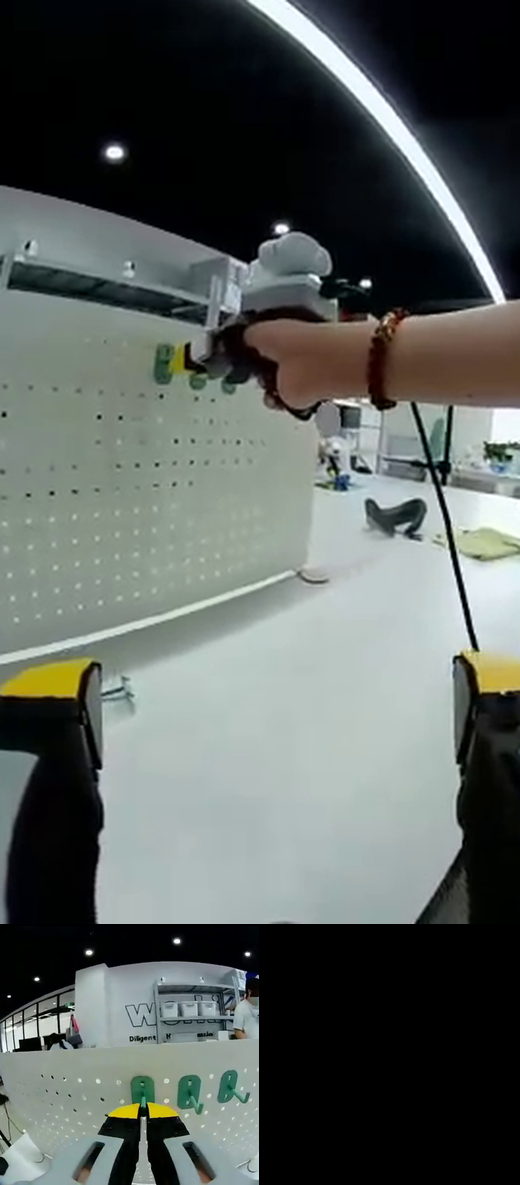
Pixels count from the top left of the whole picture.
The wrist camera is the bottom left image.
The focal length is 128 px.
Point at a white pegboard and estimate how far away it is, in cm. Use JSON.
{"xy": [68, 1088], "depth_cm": 14.3}
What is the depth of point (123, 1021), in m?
2.569
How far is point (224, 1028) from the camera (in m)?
2.355
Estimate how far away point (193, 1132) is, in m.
0.138
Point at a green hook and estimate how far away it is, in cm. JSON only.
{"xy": [142, 1091], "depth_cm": 13.0}
